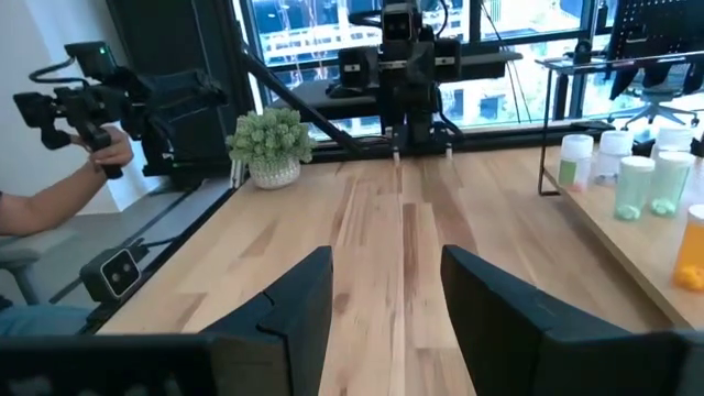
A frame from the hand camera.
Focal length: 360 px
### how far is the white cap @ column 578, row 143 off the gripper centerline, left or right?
Right 245 millimetres

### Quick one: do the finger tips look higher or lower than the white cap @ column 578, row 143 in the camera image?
Lower

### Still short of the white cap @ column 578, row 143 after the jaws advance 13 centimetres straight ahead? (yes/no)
Yes

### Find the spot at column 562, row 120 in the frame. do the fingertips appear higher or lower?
Lower

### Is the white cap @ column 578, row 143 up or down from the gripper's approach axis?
Down

